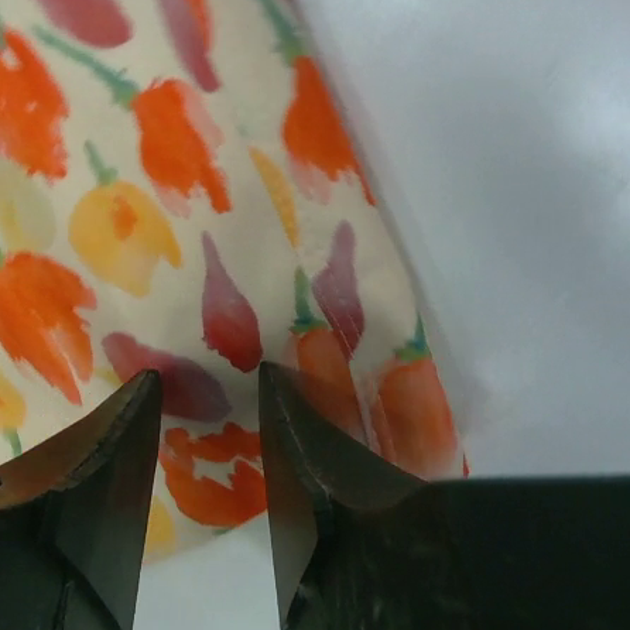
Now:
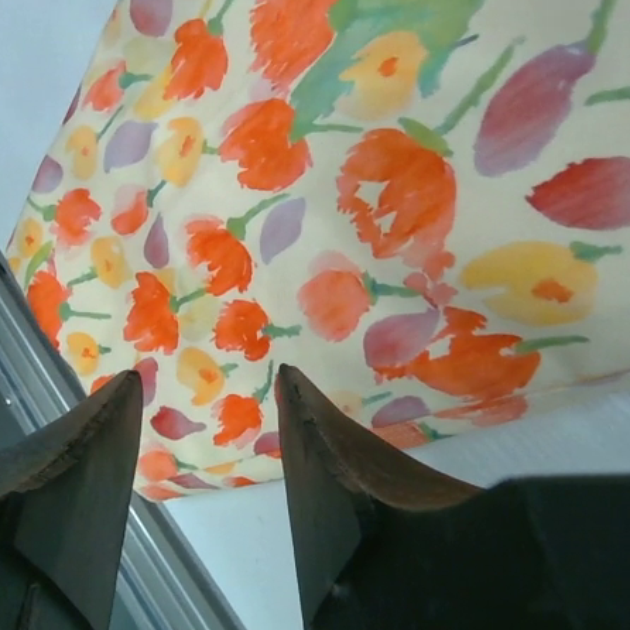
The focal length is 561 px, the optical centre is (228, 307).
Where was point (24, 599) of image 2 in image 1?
on the gripper
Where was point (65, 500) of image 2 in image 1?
on the gripper
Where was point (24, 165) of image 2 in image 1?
out of view
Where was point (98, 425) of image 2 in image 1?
on the gripper
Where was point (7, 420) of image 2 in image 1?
out of view
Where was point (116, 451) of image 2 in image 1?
on the gripper
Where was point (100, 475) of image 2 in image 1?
on the gripper
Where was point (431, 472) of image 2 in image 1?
on the gripper
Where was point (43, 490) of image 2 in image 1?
on the gripper
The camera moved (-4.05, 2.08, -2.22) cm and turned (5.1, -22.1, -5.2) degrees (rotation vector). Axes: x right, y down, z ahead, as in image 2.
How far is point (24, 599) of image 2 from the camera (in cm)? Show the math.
Same point in image 1: it moves with the camera, so can't triangulate
Estimated depth ≈ 6.1 cm
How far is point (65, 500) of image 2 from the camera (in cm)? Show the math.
Same point in image 1: it moves with the camera, so can't triangulate
Estimated depth ≈ 7.5 cm
